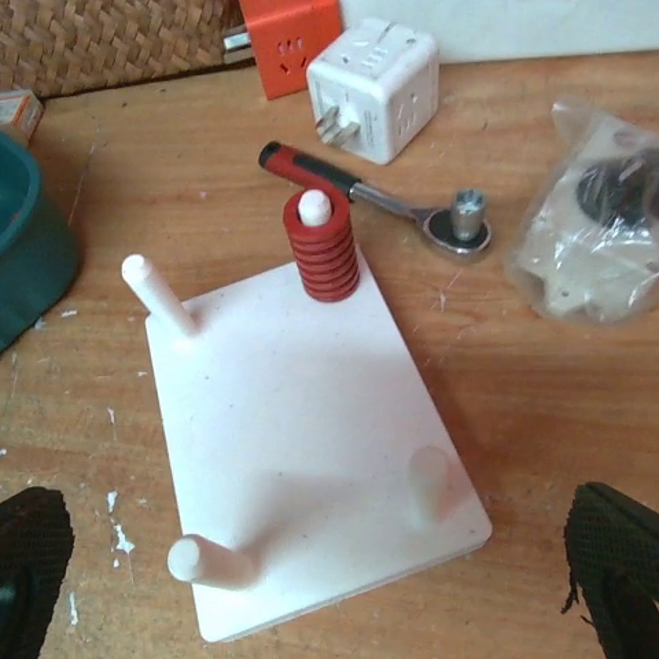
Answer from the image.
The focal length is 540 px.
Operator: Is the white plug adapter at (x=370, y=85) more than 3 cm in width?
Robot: yes
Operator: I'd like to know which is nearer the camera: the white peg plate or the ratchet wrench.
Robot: the white peg plate
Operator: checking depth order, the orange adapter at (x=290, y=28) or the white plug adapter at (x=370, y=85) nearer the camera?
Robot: the white plug adapter
